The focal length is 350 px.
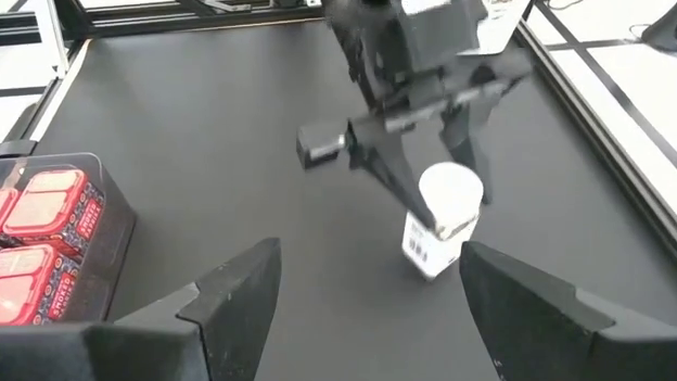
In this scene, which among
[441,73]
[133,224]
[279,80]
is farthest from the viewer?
[279,80]

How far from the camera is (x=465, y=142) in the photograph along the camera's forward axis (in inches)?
10.44

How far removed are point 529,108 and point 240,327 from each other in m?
0.51

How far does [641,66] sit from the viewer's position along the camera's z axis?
1904mm

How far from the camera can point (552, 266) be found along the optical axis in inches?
13.35

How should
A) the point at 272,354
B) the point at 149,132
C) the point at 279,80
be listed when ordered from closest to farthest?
the point at 272,354 → the point at 149,132 → the point at 279,80

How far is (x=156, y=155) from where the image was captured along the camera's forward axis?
0.45 m

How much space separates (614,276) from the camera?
330mm

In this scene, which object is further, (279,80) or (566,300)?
(279,80)

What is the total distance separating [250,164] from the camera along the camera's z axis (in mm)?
432

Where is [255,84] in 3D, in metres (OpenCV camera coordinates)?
(-0.123, -0.158, 0.525)

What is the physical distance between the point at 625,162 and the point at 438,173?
0.29 meters

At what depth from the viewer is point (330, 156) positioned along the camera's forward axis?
252mm

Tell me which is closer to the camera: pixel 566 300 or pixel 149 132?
pixel 566 300

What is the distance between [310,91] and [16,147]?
0.39 meters

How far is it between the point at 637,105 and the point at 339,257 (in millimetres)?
2064

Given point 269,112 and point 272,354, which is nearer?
point 272,354

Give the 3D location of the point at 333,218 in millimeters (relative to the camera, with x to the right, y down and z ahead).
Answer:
(-5, 30, 381)

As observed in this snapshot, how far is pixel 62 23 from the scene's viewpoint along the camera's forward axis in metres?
0.58

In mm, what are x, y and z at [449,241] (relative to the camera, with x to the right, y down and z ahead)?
(85, 39, 269)

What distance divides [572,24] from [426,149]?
2430 mm

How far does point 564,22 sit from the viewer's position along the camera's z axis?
86.75 inches

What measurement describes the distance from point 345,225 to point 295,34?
388 mm
